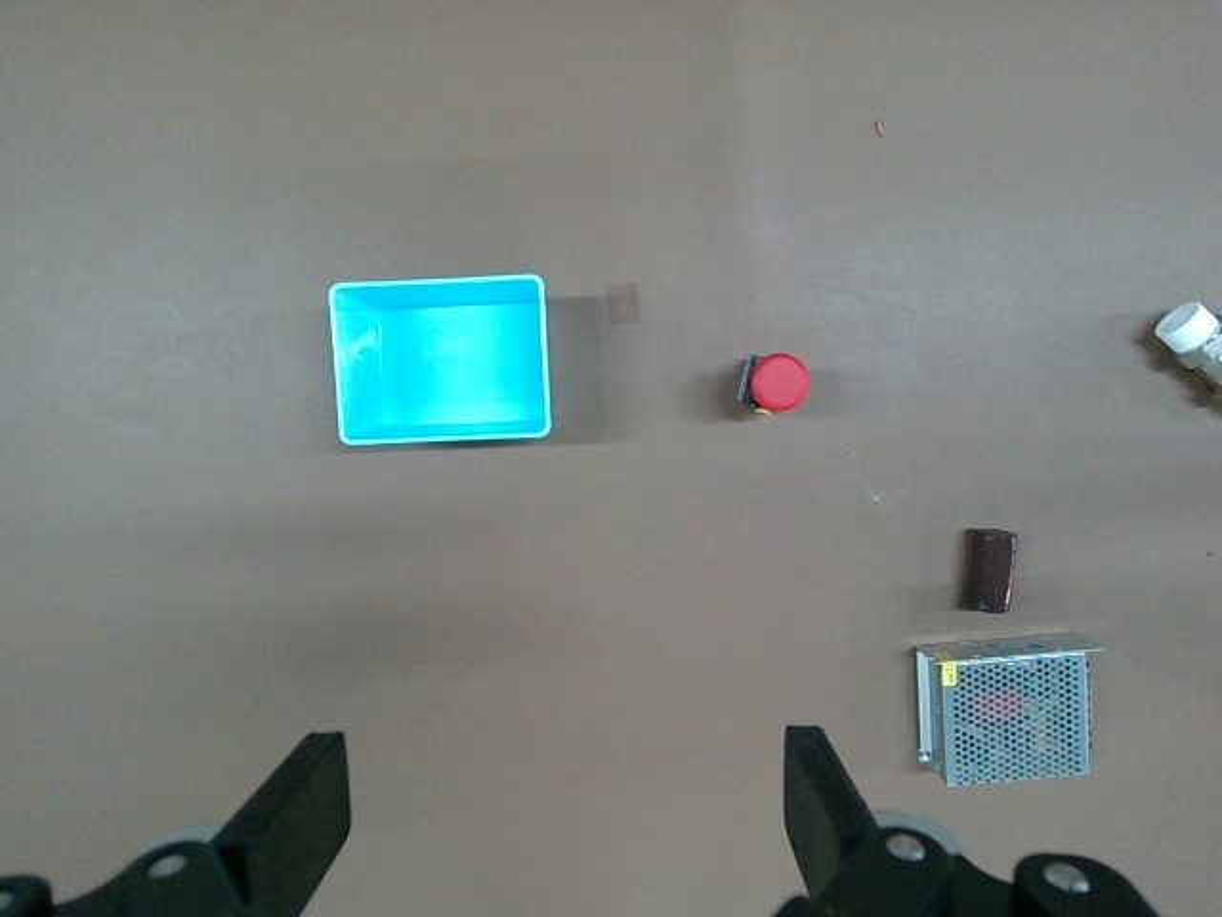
<question>Could you tell me whether the red button would fit into a gap 2 centimetres wide? (yes/no)</question>
<answer>No</answer>
